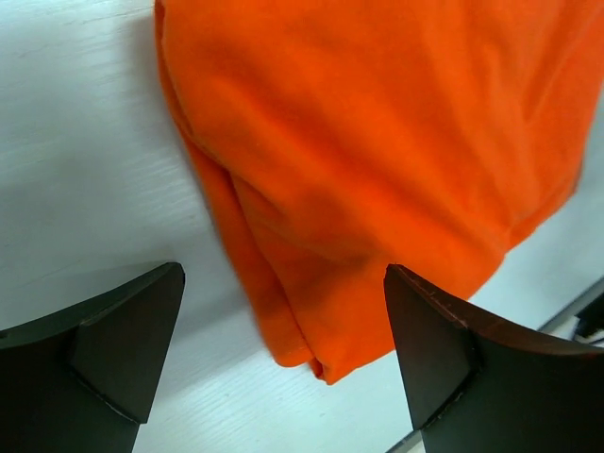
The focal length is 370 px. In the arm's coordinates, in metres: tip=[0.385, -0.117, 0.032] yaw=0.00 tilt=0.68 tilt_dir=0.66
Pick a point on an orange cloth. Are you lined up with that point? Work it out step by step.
Orange cloth: pixel (363, 136)
Spot straight below the gripper: (267, 258)
Offset right in the image ≈ 0.033 m
Offset up in the image ≈ 0.051 m
Image right, in the arm's axes = (cos(yaw), sin(yaw)) = (cos(0.00), sin(0.00)) = (1.000, 0.000)
Image up, in the arm's axes = (-sin(yaw), cos(yaw)) = (0.000, 1.000)
Move = offset right × image right + offset up × image up = 0.033 × (1.000, 0.000) + 0.051 × (0.000, 1.000) = (0.033, 0.051) m
New position = tip + move = (0.385, -0.117) + (0.033, 0.051) = (0.418, -0.066) m
Length of the move = √(0.033² + 0.051²) = 0.061 m
Lined up (within 0.02 m)? 0.061 ≥ 0.02, so no
